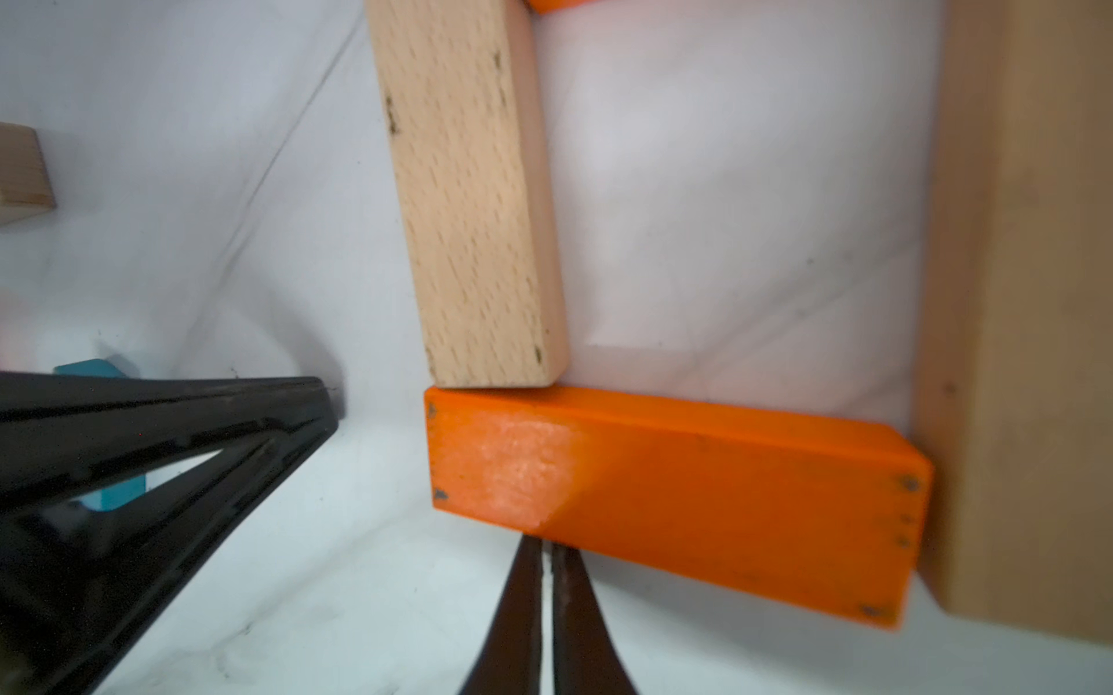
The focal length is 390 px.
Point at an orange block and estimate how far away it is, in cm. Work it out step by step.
Position in the image: (778, 505)
Edge pixels: (647, 564), (690, 402)
Apparent size = √((690 - 647)² + (564 - 402)²) = 168 px
True size ≈ 3.1 cm
Distance = focal length × true size / apparent size = 390 × 3.1 / 168 = 7.2 cm
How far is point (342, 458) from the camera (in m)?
0.12
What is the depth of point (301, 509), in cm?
13.2
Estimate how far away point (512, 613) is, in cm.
7.1
